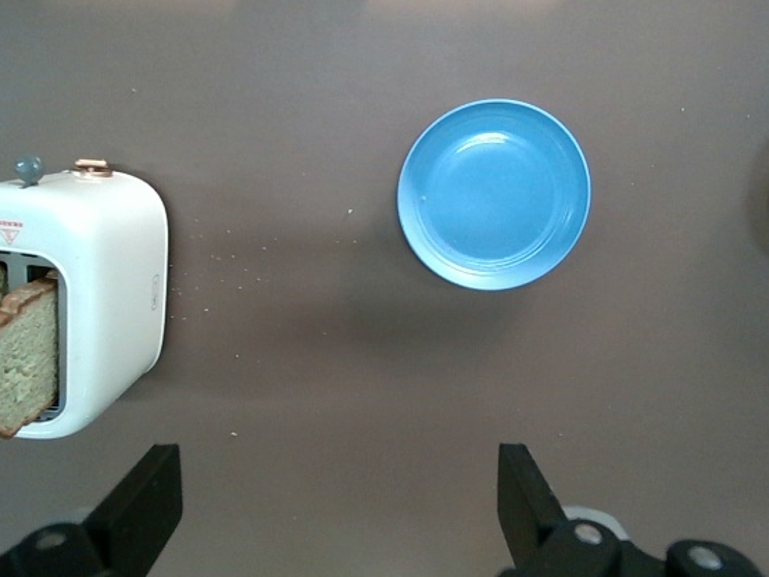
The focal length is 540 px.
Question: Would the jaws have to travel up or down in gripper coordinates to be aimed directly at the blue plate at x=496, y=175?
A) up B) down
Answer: A) up

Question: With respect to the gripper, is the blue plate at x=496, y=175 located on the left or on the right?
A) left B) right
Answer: B) right

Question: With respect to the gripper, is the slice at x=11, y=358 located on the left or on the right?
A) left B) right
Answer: A) left

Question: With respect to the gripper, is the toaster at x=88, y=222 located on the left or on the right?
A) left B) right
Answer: A) left

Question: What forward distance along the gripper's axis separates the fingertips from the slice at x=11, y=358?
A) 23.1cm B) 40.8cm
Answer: A) 23.1cm

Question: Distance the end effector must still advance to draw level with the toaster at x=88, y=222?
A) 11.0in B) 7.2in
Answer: A) 11.0in

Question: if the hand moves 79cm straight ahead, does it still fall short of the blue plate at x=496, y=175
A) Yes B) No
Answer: B) No

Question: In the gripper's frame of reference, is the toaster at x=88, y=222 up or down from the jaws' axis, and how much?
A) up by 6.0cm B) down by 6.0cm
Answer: A) up by 6.0cm

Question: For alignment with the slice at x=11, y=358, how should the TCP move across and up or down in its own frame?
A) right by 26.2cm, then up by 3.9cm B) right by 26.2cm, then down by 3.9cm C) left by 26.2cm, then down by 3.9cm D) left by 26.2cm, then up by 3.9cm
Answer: C) left by 26.2cm, then down by 3.9cm

